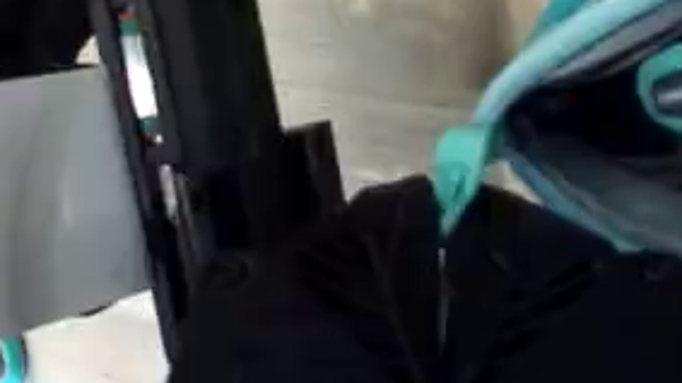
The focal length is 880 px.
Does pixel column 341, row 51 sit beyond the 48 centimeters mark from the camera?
No
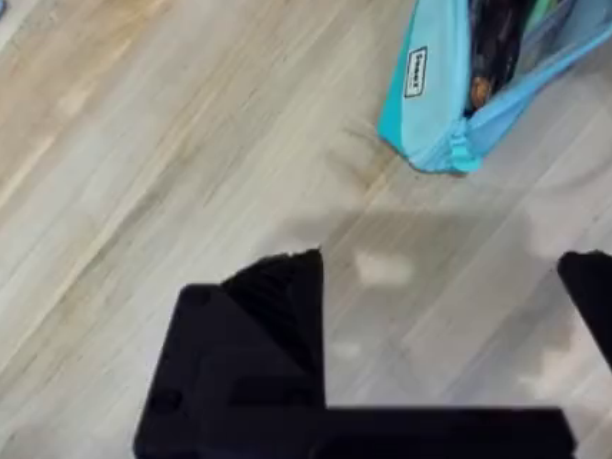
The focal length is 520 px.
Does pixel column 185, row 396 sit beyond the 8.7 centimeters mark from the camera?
Yes
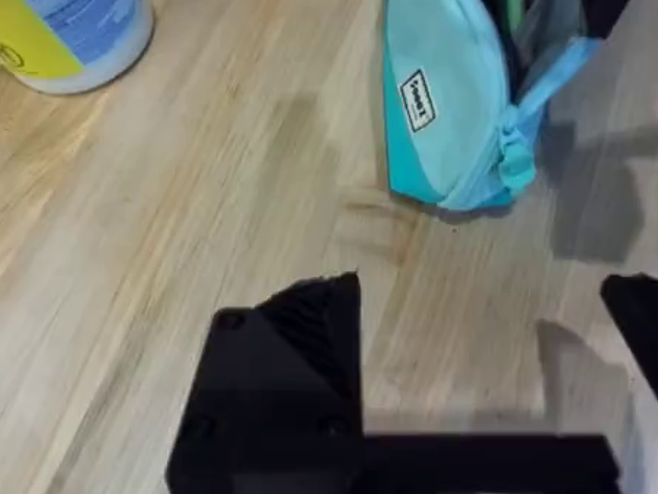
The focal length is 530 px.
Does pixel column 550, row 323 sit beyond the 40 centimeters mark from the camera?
No
